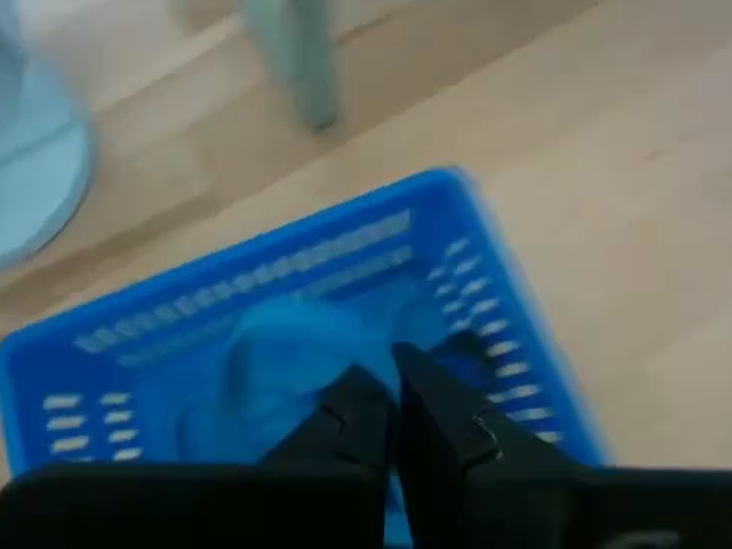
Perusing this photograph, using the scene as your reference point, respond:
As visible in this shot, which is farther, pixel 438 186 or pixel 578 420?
pixel 438 186

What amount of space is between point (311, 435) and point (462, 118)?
192mm

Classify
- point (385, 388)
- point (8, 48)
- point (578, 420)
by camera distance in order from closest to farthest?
point (385, 388)
point (578, 420)
point (8, 48)

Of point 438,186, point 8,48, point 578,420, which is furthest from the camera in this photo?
point 8,48

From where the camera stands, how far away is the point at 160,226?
0.21m

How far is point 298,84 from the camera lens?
0.628ft

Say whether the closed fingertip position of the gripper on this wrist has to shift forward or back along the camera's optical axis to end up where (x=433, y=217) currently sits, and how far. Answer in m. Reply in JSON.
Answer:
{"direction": "forward", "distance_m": 0.057}

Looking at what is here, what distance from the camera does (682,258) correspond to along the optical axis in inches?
8.05

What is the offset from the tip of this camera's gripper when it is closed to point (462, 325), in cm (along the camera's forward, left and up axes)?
(7.0, -3.0, 0.2)

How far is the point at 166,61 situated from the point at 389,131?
11.6cm

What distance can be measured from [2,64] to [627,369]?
26.6 centimetres

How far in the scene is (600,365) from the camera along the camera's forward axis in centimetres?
19.4

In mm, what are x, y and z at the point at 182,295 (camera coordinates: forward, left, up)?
(155, 59, -7)

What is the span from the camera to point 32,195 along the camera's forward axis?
0.21 metres

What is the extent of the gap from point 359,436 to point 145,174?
198 millimetres

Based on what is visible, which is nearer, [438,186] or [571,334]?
[438,186]

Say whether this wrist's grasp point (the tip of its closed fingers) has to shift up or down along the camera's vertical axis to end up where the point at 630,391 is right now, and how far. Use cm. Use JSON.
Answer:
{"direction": "down", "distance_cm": 2.4}

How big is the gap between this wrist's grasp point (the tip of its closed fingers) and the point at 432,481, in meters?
0.04

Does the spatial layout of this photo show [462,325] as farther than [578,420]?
Yes

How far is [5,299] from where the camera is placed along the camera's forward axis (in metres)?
0.21

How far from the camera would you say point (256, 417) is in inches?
7.46

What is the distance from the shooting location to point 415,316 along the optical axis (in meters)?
0.20

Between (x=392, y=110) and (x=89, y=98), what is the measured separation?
14.8cm

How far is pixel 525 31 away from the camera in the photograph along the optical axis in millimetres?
237

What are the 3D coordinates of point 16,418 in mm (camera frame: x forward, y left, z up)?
(138, 103, -42)

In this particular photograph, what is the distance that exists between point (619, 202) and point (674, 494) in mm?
200

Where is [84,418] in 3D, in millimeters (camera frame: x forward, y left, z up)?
(163, 97, -49)
